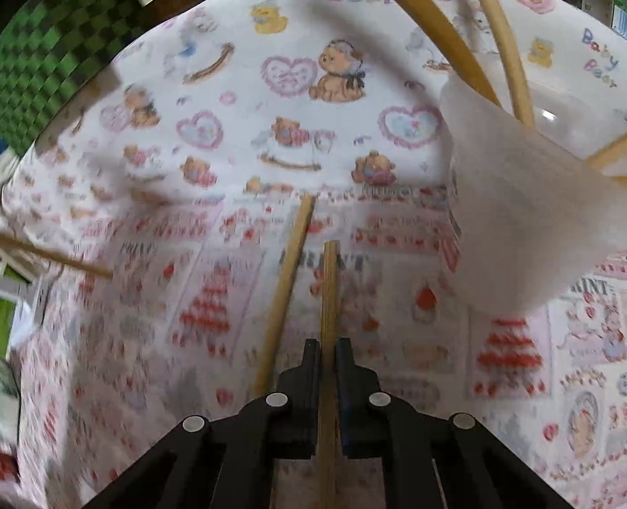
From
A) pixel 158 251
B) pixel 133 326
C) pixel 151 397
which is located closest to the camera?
pixel 151 397

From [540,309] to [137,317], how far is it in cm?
26.5

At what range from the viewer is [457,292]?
128 mm

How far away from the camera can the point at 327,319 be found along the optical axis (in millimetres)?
134

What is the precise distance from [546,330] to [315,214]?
160mm

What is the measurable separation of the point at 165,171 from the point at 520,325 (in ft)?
0.877

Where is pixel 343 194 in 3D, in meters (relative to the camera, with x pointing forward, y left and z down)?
(0.183, -0.020, -0.042)

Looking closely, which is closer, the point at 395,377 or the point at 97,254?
the point at 395,377

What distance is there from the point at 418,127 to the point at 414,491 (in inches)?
6.35

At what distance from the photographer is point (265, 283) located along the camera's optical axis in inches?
6.22

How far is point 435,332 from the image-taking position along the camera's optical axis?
0.121m

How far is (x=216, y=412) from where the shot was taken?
0.397ft

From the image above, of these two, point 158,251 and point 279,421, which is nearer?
point 279,421

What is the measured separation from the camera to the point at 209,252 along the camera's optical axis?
7.18 inches

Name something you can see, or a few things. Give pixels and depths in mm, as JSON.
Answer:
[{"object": "loose chopstick", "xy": [289, 279], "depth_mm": 155}, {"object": "frosted white cup", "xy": [526, 199], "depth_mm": 53}]

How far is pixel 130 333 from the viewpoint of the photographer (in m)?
0.161

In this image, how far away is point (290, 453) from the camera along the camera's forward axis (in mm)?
58

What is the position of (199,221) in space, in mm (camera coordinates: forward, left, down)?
(203, 91, -28)
